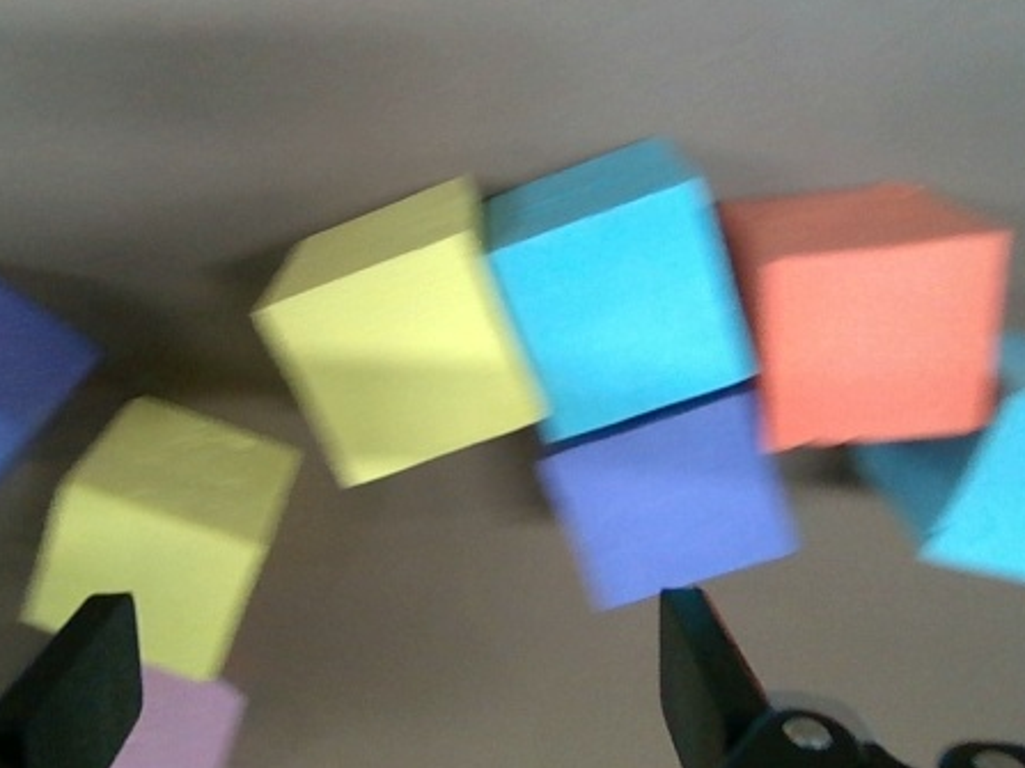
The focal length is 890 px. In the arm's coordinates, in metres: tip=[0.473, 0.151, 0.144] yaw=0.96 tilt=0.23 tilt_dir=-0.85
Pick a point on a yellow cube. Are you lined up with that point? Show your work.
Yellow cube: pixel (379, 317)
Where the gripper would land: (434, 390)
Error right in the picture ≈ -0.015 m
Error up in the picture ≈ 0.021 m
Picture right, in the arm's axes = (cos(yaw), sin(yaw)) = (cos(0.96), sin(0.96)) = (0.574, 0.819)
Picture up, in the arm's axes = (-sin(yaw), cos(yaw)) = (-0.819, 0.574)
Move = error right × picture right + error up × picture up = -0.015 × (0.574, 0.819) + 0.021 × (-0.819, 0.574) = (-0.026, 0.000) m
Goal = tip + move = (0.473, 0.151) + (-0.026, 0.000) = (0.447, 0.151) m
Distance to move = √((-0.026)² + 0.000²) = 0.026 m
Lined up (within 0.02 m)? 0.026 ≥ 0.02, so no
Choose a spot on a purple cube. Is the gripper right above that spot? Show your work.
Purple cube: pixel (670, 500)
Where the gripper would land: (434, 390)
Error right in the picture ≈ 0.069 m
Error up in the picture ≈ -0.039 m
Picture right, in the arm's axes = (cos(yaw), sin(yaw)) = (cos(0.96), sin(0.96)) = (0.574, 0.819)
Picture up, in the arm's axes = (-sin(yaw), cos(yaw)) = (-0.819, 0.574)
Move = error right × picture right + error up × picture up = 0.069 × (0.574, 0.819) + (-0.039) × (-0.819, 0.574) = (0.072, 0.034) m
Goal = tip + move = (0.473, 0.151) + (0.072, 0.034) = (0.545, 0.185) m
Distance to move = √(0.072² + 0.034²) = 0.080 m
Lined up (within 0.02 m)? 0.080 ≥ 0.02, so no
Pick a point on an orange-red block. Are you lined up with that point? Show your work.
Orange-red block: pixel (874, 283)
Where the gripper would land: (434, 390)
Error right in the picture ≈ 0.119 m
Error up in the picture ≈ 0.029 m
Picture right, in the arm's axes = (cos(yaw), sin(yaw)) = (cos(0.96), sin(0.96)) = (0.574, 0.819)
Picture up, in the arm's axes = (-sin(yaw), cos(yaw)) = (-0.819, 0.574)
Move = error right × picture right + error up × picture up = 0.119 × (0.574, 0.819) + 0.029 × (-0.819, 0.574) = (0.045, 0.114) m
Goal = tip + move = (0.473, 0.151) + (0.045, 0.114) = (0.518, 0.265) m
Distance to move = √(0.045² + 0.114²) = 0.123 m
Lined up (within 0.02 m)? 0.123 ≥ 0.02, so no
